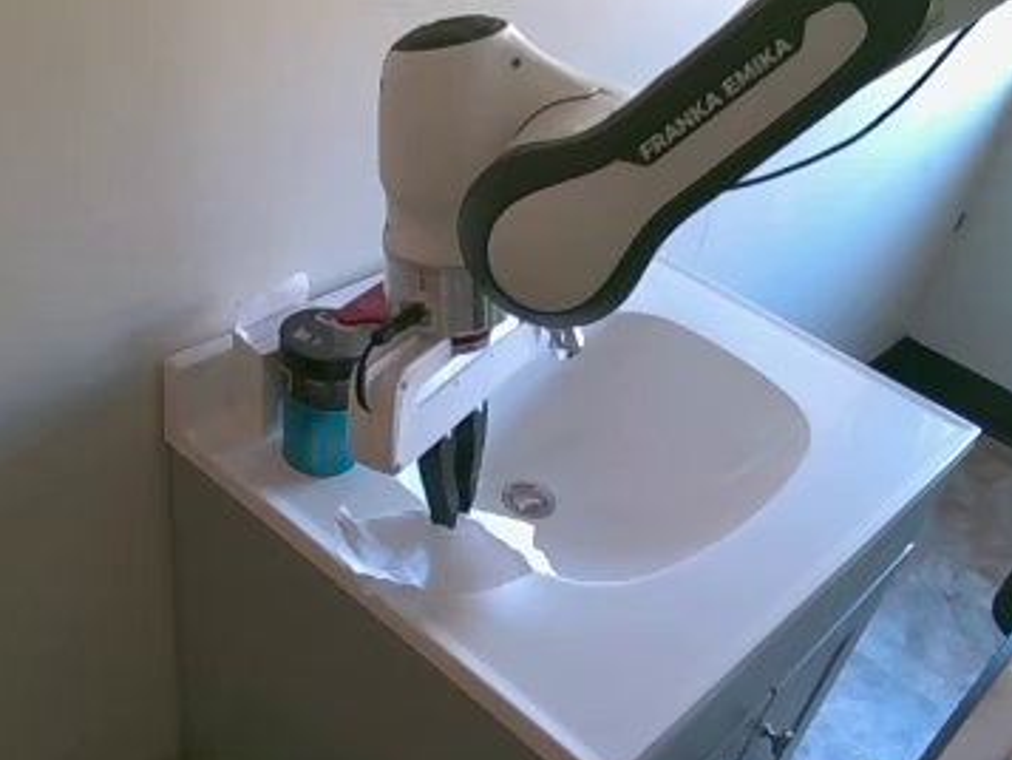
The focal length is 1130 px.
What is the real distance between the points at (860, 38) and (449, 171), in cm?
23.7
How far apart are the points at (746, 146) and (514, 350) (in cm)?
29.9
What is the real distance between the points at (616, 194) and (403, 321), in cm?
18.9
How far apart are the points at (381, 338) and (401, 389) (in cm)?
3.4
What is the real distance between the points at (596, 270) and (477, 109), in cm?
13.6
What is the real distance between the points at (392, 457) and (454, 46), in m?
0.24
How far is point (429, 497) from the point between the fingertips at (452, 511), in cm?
3.1
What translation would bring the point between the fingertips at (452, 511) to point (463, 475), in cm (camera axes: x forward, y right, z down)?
-1.4, 0.8, -2.7
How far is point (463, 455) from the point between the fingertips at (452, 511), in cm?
4.9
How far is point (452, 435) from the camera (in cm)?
79.2
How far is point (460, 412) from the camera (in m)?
0.78
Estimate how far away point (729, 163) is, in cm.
54.1
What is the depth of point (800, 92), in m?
0.52
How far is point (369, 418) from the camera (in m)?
0.71
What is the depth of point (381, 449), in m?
0.71
